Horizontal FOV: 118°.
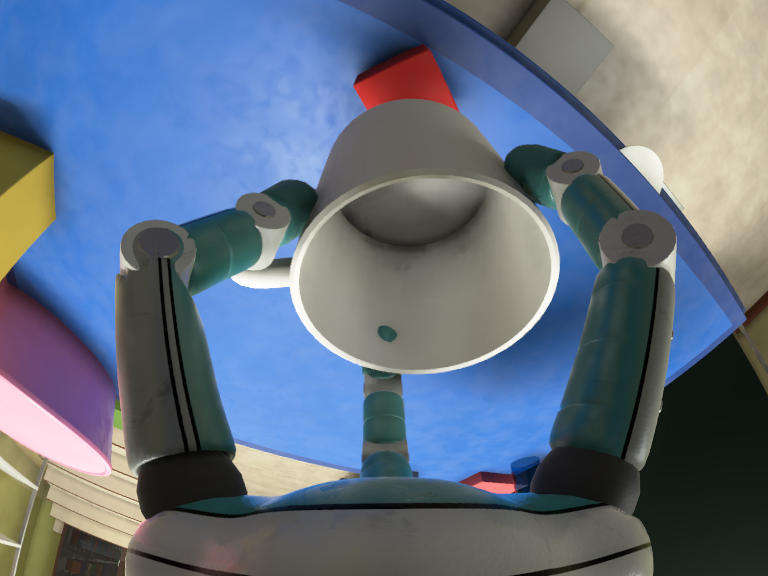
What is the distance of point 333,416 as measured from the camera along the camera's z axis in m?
0.625

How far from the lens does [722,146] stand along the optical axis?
93.1cm

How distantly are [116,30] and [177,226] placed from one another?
0.312m

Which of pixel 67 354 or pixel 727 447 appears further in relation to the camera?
pixel 727 447

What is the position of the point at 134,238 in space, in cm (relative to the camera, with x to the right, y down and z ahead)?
(-5.3, -1.1, 6.7)

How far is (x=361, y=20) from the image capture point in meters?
0.232

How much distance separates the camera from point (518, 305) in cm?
14.3

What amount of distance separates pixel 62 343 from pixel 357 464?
25.99 inches

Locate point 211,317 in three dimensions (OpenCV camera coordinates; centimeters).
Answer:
(-22.6, 3.9, 45.3)

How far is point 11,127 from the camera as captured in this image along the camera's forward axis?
0.246 metres

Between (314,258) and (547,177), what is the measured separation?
0.092 m

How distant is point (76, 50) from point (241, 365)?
0.466 m

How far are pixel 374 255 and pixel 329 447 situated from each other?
2.092 feet

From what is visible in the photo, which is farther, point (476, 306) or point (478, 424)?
point (478, 424)

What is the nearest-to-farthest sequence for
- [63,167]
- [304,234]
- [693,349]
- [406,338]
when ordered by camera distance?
1. [304,234]
2. [406,338]
3. [63,167]
4. [693,349]

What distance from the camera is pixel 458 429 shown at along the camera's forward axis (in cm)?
66.6

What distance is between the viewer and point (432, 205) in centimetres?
19.5

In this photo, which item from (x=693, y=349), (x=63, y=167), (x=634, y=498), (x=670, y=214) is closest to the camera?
(x=634, y=498)

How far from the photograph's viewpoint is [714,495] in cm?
80.4

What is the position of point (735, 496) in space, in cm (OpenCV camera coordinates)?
(121.5, 72.1, 72.6)

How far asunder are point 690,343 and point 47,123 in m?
0.993

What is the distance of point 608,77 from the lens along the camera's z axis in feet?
2.782

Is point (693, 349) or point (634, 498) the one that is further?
point (693, 349)
